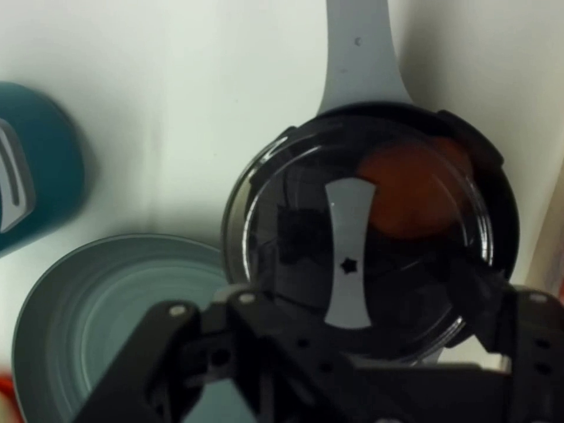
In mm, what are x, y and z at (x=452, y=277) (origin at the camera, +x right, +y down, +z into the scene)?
(64, 25, 162)

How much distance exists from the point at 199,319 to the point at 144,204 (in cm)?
19.9

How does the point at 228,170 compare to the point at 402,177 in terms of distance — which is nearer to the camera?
the point at 402,177

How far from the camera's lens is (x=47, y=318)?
31.0 centimetres

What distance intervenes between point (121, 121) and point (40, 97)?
0.054m

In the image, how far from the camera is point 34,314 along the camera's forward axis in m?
0.302

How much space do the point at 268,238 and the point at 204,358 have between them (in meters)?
0.078

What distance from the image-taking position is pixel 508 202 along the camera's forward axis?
17.0 cm

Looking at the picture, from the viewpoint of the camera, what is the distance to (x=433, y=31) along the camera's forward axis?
23.1 cm

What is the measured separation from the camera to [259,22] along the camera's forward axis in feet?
0.816

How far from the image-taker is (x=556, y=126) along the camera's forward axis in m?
0.231

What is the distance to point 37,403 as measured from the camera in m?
0.325

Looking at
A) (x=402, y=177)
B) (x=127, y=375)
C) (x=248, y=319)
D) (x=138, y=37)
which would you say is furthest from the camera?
(x=138, y=37)

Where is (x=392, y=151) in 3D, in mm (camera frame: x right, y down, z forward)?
(43, -24, 171)

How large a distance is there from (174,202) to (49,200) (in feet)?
0.246

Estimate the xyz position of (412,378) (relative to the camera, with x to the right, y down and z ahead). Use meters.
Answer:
(0.028, 0.036, 0.093)

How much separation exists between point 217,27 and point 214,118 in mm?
53

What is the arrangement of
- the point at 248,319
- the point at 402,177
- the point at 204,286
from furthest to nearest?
the point at 204,286 → the point at 402,177 → the point at 248,319

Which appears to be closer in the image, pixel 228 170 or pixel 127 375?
pixel 127 375

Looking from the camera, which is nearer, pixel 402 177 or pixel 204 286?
pixel 402 177

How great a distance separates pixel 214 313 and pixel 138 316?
0.725ft

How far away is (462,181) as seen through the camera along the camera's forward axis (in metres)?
0.169

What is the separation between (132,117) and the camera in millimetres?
282
